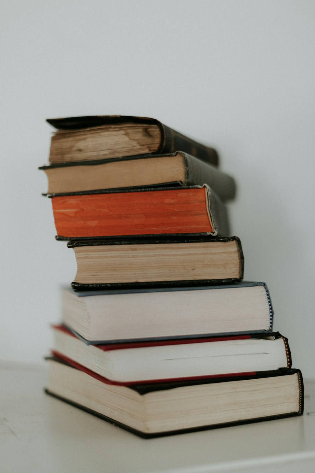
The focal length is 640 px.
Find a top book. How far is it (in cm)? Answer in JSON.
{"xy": [119, 139], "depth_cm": 58.5}
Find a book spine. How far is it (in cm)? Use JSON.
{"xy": [185, 145], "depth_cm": 60.9}
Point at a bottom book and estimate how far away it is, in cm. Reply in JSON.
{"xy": [180, 399], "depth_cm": 50.4}
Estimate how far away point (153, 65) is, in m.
0.739
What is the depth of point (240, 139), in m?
0.696
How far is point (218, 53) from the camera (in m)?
0.705
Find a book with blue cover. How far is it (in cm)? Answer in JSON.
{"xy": [168, 312], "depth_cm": 53.2}
